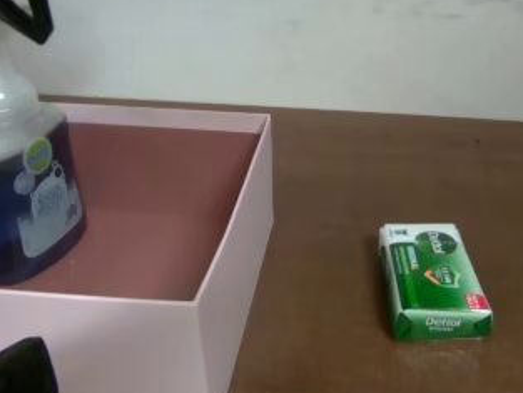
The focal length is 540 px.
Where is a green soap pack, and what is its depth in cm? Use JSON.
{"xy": [440, 303], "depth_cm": 31.5}
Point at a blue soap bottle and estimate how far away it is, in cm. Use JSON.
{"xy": [5, 146], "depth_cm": 31.9}
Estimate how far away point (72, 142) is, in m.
0.403
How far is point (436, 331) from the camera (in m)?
0.317
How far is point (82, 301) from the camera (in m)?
0.217
